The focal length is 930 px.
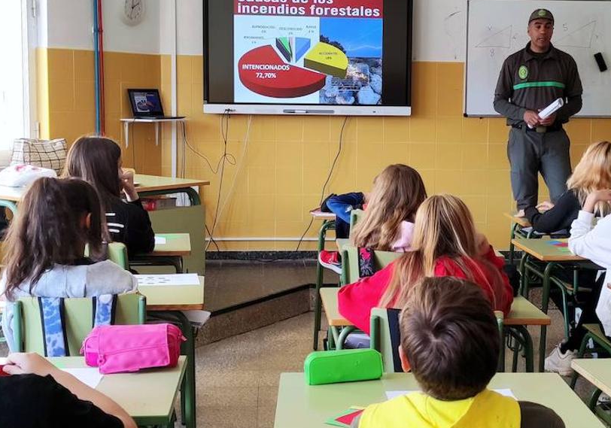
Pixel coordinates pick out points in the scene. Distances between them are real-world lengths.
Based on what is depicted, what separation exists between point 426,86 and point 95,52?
8.43ft

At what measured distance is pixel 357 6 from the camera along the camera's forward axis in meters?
7.24

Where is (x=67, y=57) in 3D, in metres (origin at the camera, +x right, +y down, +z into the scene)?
(-1.74, -1.14, 6.79)

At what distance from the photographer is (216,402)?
4258 millimetres

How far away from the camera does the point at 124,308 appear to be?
2.67 m

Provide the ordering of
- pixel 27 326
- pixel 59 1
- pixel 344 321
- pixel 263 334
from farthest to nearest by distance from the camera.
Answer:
pixel 59 1, pixel 263 334, pixel 344 321, pixel 27 326

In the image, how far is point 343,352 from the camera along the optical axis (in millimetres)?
2285

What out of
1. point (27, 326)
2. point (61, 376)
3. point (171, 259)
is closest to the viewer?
point (61, 376)

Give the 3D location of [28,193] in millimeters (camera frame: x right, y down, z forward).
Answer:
(-844, -62, 2823)

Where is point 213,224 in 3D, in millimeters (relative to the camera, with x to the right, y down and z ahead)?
(-742, 85, 7493)

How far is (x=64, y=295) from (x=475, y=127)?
207 inches

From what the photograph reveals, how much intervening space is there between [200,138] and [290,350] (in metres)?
2.61

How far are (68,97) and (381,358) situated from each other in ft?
16.0

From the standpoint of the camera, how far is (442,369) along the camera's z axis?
1.70 meters

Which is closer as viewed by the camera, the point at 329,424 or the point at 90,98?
the point at 329,424

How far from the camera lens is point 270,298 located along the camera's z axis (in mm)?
5958

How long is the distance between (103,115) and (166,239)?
9.38 ft

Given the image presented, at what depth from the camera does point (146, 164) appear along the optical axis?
7.37m

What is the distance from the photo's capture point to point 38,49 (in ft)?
22.2

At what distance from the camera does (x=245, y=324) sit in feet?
18.7

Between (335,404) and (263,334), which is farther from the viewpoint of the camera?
(263,334)

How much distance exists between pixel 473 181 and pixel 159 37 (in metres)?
2.74

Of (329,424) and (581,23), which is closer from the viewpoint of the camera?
(329,424)
